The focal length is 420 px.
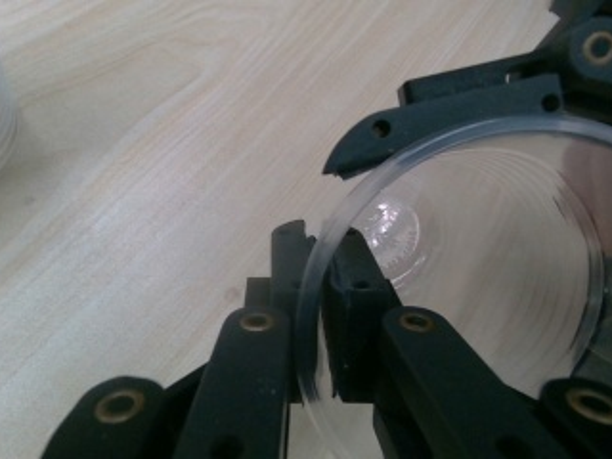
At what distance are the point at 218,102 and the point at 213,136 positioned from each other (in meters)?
0.021

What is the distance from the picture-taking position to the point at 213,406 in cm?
5.3

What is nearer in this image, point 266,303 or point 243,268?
point 266,303

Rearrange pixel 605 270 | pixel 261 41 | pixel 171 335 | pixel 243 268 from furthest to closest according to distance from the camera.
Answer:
pixel 261 41 → pixel 243 268 → pixel 171 335 → pixel 605 270

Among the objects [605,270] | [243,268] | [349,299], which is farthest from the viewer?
[243,268]

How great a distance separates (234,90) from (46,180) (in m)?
0.096

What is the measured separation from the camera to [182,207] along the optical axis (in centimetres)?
17.1

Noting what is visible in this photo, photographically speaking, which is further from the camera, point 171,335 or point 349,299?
point 171,335

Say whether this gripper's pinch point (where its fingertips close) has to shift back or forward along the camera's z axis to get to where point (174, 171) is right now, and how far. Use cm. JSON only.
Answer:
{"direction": "forward", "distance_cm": 6.2}

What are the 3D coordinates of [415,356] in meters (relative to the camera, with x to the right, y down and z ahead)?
(0.016, 0.019, 0.064)

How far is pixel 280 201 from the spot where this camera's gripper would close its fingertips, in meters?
0.079

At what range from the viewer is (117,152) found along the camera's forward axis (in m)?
0.170

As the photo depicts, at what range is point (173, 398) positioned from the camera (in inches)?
2.35

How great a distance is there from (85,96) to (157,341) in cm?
11.1

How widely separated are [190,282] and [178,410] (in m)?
0.102

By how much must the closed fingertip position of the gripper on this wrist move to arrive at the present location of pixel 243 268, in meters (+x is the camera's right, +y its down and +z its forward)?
(-0.026, 0.009, 0.056)

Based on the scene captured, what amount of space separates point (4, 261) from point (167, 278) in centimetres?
5.7

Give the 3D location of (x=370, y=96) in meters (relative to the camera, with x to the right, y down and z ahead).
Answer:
(0.036, -0.075, 0.237)

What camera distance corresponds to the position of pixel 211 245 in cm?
16.9

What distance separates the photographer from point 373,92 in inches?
9.44

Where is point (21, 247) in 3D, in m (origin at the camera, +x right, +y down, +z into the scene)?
(-0.103, 0.007, 0.142)

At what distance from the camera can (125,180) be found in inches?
6.53

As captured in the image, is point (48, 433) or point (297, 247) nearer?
point (297, 247)

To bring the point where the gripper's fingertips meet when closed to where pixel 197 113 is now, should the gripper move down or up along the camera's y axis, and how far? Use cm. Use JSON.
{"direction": "up", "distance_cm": 6.2}

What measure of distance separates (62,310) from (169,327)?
38 millimetres

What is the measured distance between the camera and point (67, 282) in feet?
0.470

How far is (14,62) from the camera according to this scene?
168 millimetres
